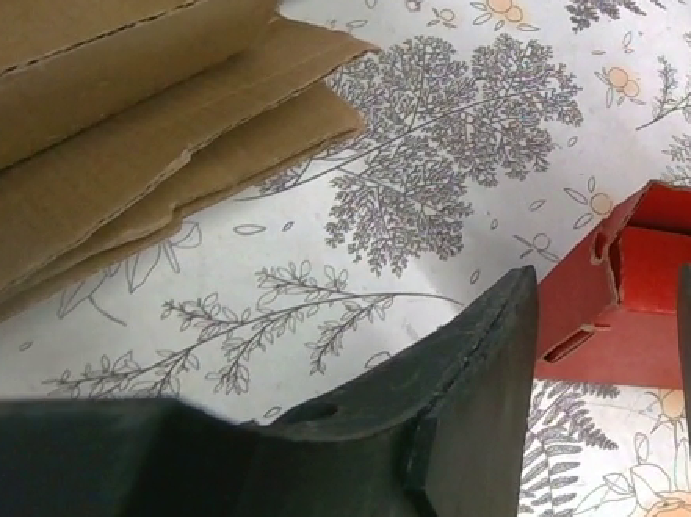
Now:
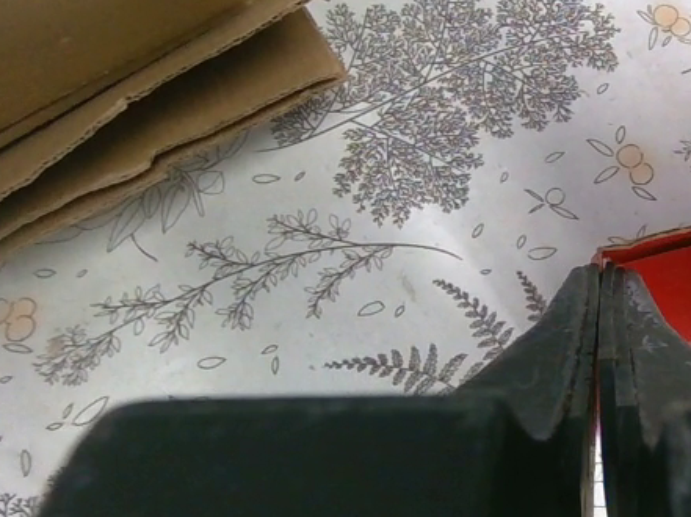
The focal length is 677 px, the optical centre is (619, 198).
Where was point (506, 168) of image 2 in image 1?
[495, 215]
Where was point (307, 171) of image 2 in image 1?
[296, 221]
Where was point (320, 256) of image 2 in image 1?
[318, 309]
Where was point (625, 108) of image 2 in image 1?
[593, 160]
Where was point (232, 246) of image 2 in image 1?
[218, 304]
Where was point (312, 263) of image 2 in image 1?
[311, 318]
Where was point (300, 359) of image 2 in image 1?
hidden
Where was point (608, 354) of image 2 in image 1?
on the gripper
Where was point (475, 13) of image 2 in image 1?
[451, 65]
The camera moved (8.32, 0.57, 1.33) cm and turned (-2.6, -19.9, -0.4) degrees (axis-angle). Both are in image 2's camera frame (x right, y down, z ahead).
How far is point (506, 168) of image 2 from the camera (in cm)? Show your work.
Same point in image 1: (495, 215)
Lens distortion: small
With the camera's turn undone = (495, 215) rotated by (2.6, 19.9, 0.4) degrees = (733, 184)
Parallax in x = 733 - 506 = 227 px
Pixels from centre = 733 - 619 = 114 px
Depth = (focal length × move right - pixels from centre × move ahead) / parallax = (677 × 8.32 - 114 × 1.33) / 227 = (5632.64 - 151.62) / 227 = 5481.02 / 227 = 24.1 cm
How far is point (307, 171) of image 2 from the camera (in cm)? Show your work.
Same point in image 1: (296, 221)
Lens distortion: small
With the camera's turn undone = (296, 221) rotated by (2.6, 19.9, 0.4) degrees = (553, 188)
Parallax in x = 553 - 307 = 246 px
Pixels from centre = 553 - 619 = -66 px
Depth = (focal length × move right - pixels from centre × move ahead) / parallax = (677 × 8.32 - (-66) × 1.33) / 246 = (5632.64 - (-87.78)) / 246 = 5720.42 / 246 = 23.3 cm
